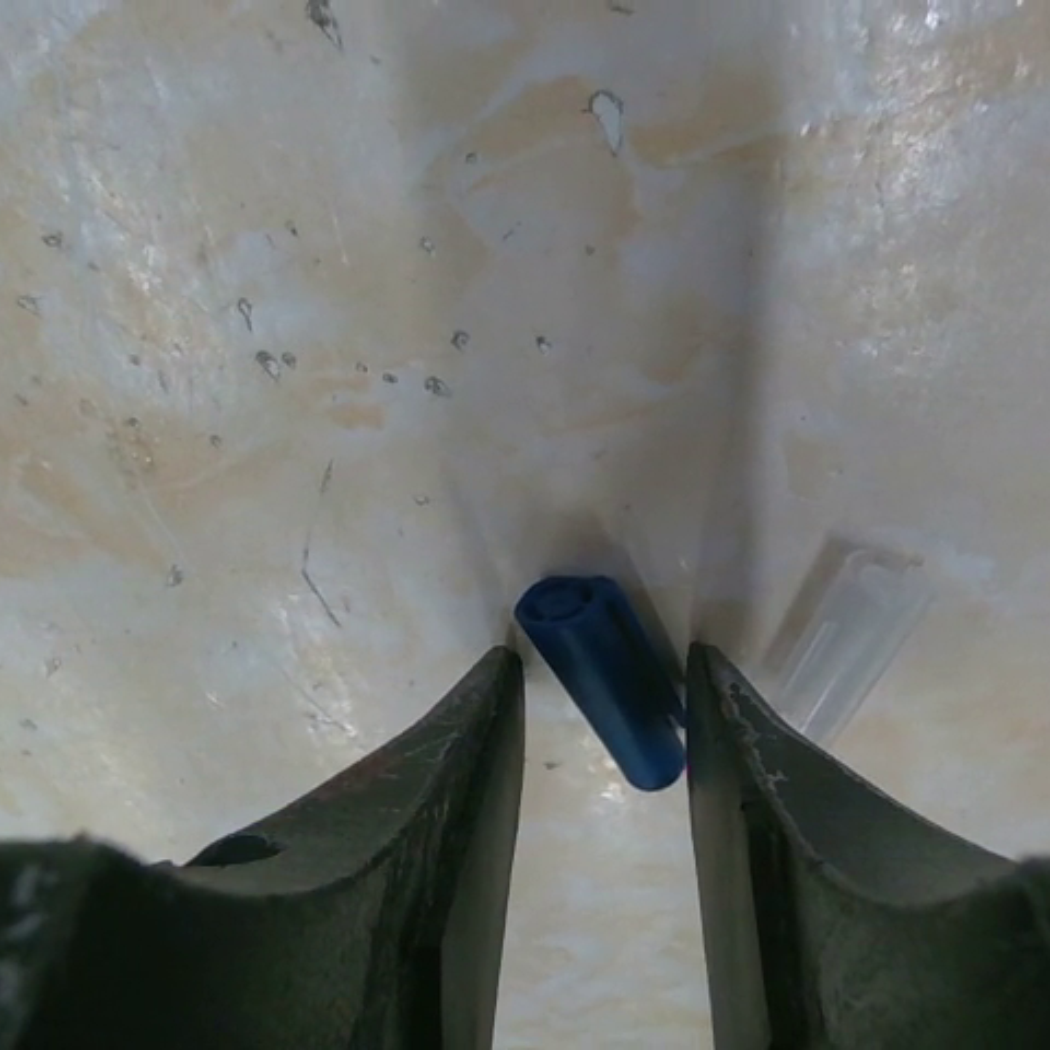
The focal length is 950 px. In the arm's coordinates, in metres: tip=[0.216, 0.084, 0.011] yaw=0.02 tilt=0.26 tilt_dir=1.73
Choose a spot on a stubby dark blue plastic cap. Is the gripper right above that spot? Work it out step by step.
Stubby dark blue plastic cap: pixel (574, 617)
Going straight down, the gripper lands at: (605, 661)
Offset right in the image ≈ -0.005 m
Offset up in the image ≈ 0.015 m
Image right, in the arm's axes = (cos(yaw), sin(yaw)) = (cos(0.02), sin(0.02)) = (1.000, 0.020)
Image up, in the arm's axes = (-sin(yaw), cos(yaw)) = (-0.020, 1.000)
Move = offset right × image right + offset up × image up = -0.005 × (1.000, 0.020) + 0.015 × (-0.020, 1.000) = (-0.005, 0.015) m
Target = tip + move = (0.216, 0.084) + (-0.005, 0.015) = (0.211, 0.099) m
Length of the move = √((-0.005)² + 0.015²) = 0.016 m
Lined up (within 0.02 m)? 0.016 < 0.02, so yes
